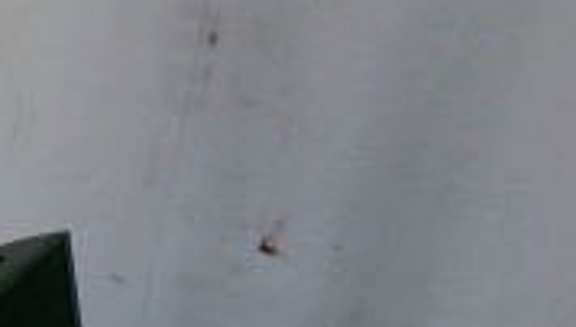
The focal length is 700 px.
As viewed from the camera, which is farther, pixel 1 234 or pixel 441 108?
pixel 1 234

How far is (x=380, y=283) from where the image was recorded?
24.4 centimetres

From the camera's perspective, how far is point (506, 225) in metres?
0.24

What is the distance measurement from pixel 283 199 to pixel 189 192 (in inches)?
1.35

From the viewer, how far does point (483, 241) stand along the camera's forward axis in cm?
23.8

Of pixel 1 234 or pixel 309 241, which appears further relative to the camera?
pixel 1 234

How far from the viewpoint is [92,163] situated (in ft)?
0.86

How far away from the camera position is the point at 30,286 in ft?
0.29

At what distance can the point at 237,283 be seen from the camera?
0.25 meters

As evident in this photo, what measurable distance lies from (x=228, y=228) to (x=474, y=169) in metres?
0.09

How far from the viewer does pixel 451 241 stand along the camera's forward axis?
24.0 centimetres

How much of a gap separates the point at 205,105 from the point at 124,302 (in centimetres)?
7.9

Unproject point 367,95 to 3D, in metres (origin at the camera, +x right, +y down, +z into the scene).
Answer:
(0.028, -0.023, 0.246)

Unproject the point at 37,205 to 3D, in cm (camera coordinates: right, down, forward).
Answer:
(-9.3, 1.6, 26.7)

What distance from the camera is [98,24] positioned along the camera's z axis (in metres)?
0.26

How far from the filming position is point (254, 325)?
0.828 ft

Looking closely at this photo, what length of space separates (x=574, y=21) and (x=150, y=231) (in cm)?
16.4

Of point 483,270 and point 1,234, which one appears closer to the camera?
point 483,270

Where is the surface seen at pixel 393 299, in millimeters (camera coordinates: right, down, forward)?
(37, 48, 244)

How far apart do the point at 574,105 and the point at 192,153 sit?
0.437ft

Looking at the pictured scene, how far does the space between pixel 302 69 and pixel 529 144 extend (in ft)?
0.27
